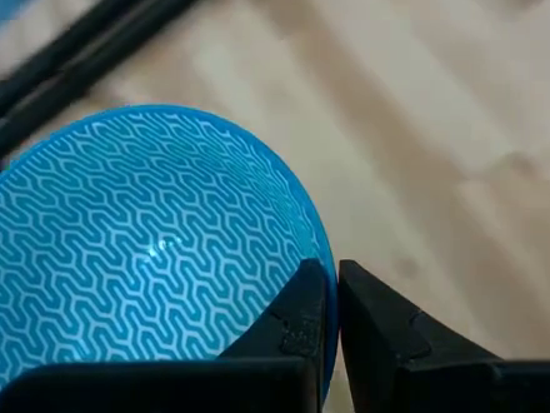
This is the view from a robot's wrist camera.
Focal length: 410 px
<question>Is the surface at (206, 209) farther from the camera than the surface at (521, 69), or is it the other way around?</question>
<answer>The surface at (521, 69)</answer>
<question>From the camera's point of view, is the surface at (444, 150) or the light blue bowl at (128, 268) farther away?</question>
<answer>The surface at (444, 150)</answer>
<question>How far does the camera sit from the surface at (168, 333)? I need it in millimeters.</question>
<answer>141 mm</answer>
